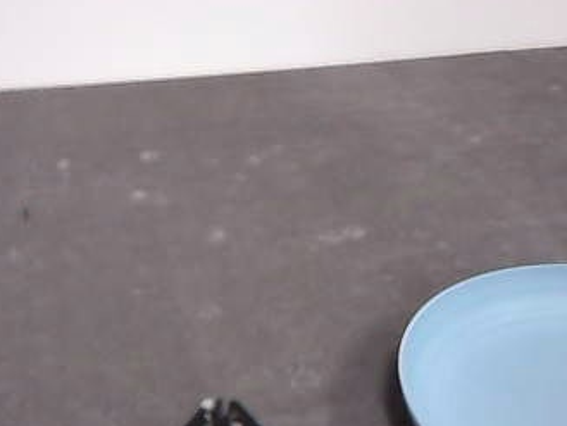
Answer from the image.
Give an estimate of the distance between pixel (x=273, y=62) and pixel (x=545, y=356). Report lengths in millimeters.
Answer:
About 516mm.
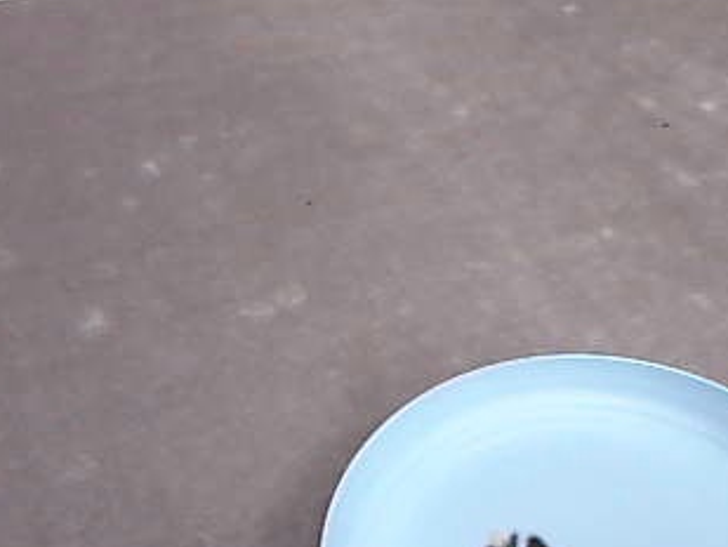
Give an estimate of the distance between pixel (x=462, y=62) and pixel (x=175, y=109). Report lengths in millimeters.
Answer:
About 184mm.
